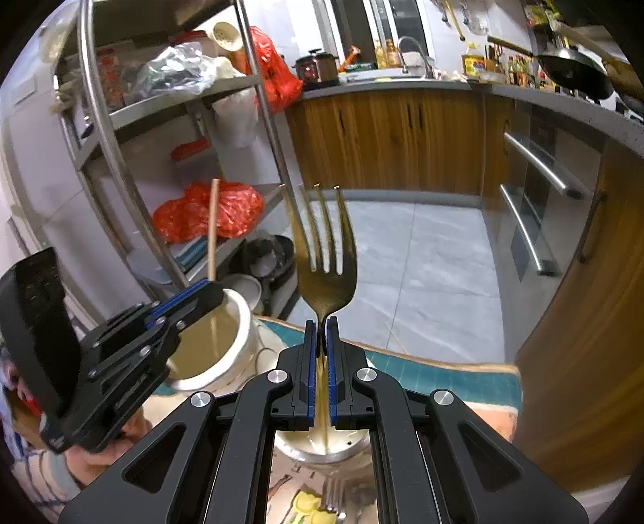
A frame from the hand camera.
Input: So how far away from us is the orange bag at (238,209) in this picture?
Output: ~26.6 in.
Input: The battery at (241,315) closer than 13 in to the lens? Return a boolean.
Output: Can't see any battery.
